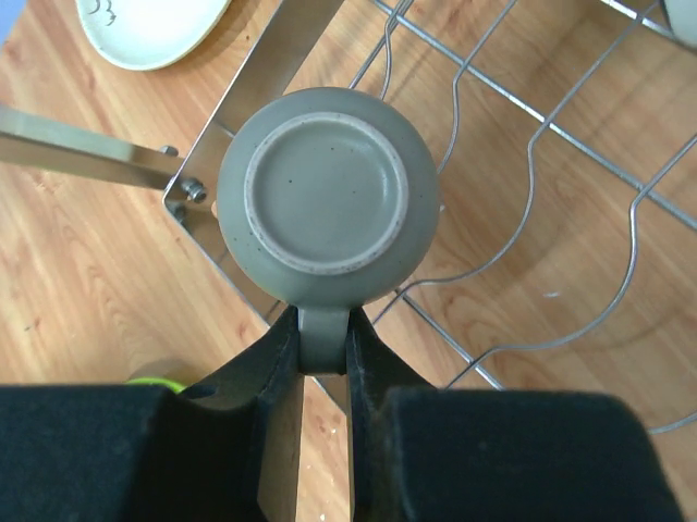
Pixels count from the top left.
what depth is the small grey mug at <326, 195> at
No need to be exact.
10 centimetres.
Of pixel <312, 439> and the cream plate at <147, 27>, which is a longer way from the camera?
The cream plate at <147, 27>.
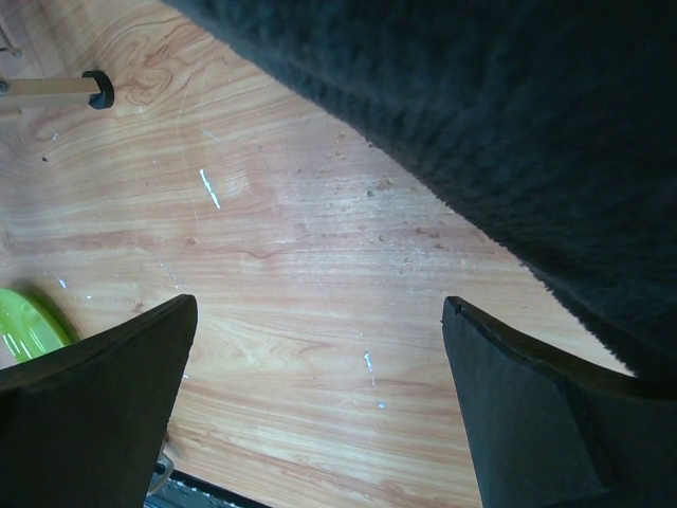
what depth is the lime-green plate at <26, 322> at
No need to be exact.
47 centimetres.
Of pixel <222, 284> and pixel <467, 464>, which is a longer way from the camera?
Pixel <222, 284>.
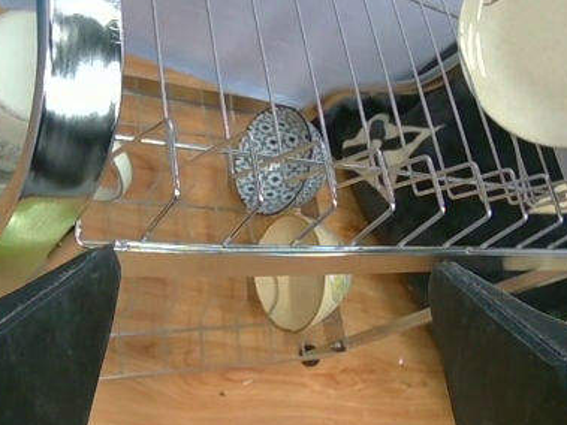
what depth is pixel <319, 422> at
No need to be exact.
63 centimetres.
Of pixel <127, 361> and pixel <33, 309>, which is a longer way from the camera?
Pixel <127, 361>.
